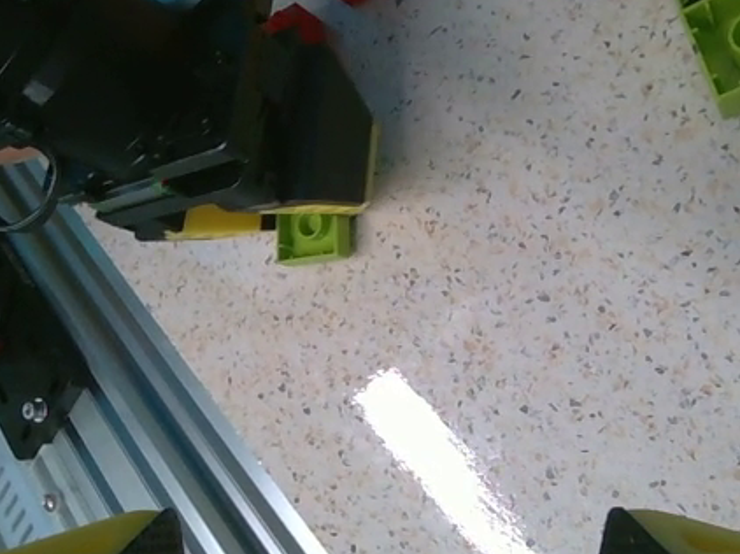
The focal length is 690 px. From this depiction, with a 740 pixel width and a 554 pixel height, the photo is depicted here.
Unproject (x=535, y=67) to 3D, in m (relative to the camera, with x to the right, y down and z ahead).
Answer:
(0.061, -0.077, 0.252)

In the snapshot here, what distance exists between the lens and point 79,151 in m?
0.201

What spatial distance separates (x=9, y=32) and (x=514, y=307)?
0.573 feet

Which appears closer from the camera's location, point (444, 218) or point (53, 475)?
point (444, 218)

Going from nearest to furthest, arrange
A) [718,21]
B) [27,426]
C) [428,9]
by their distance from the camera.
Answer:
1. [718,21]
2. [428,9]
3. [27,426]

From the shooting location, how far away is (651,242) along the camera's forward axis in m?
0.222

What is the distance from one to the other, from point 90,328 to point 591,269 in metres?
0.273

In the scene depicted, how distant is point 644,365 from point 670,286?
27 mm

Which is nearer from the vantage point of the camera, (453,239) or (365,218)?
(453,239)

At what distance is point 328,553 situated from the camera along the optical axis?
0.900 feet

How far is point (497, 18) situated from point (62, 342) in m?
0.282

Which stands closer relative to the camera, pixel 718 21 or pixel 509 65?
pixel 718 21

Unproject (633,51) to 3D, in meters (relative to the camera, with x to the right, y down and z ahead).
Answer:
(0.090, -0.077, 0.233)

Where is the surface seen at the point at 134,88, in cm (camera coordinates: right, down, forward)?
(-6.6, -5.3, 19.5)

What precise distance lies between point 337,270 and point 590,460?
0.412 feet

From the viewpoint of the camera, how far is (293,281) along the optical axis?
0.302 m

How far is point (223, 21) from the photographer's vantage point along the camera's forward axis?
19.9 centimetres

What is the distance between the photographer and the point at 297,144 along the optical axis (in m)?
0.225

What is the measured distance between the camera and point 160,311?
0.347 meters

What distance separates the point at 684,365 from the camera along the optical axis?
21.2 centimetres

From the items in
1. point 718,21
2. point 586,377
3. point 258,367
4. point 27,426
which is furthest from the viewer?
point 27,426

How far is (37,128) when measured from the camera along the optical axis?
0.625ft

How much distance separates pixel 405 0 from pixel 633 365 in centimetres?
17.4
